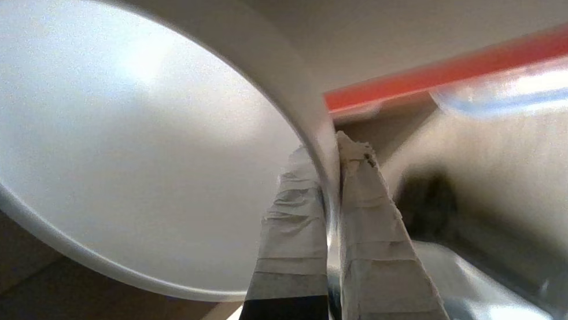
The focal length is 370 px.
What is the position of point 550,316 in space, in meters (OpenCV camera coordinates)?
(0.340, 0.200, 0.450)

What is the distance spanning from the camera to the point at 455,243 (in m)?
0.483

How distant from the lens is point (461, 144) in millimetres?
656

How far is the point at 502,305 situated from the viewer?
469 millimetres

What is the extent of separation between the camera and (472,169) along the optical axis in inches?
25.97

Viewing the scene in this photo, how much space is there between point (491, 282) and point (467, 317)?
0.094 m

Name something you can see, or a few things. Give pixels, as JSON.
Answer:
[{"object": "dish", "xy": [111, 136]}]

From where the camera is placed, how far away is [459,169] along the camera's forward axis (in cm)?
67.7

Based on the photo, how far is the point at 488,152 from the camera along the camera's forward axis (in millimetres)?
628

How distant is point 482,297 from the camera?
482mm

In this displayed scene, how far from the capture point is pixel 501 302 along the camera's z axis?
468 mm

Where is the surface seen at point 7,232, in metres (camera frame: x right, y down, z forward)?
(-0.385, 0.102, 0.525)
